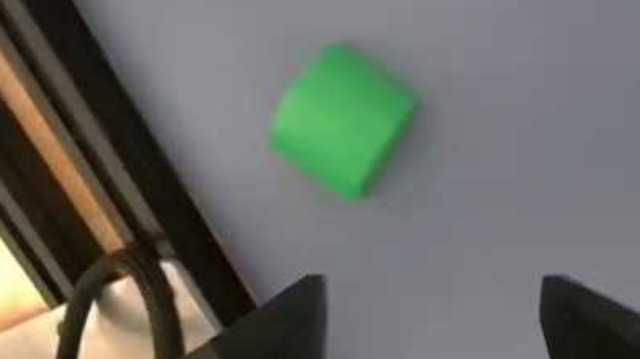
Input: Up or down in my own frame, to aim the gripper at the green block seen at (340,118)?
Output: Up
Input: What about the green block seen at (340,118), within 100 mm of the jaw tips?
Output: Yes
